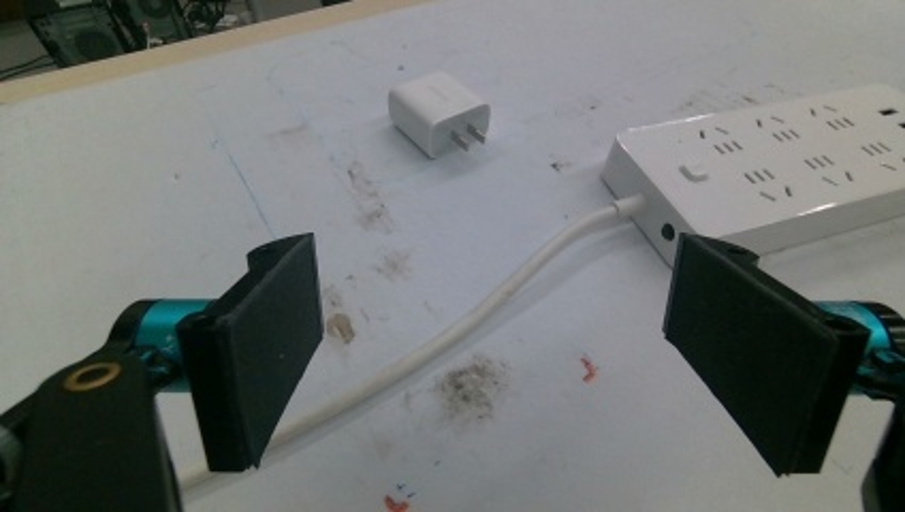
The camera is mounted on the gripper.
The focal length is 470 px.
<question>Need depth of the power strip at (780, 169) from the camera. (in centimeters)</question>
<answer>25.1 cm.</answer>
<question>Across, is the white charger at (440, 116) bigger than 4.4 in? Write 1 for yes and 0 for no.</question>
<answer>0</answer>
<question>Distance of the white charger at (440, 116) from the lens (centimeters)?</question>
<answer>27.6 cm.</answer>
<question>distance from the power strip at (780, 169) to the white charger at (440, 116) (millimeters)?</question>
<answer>191 mm.</answer>
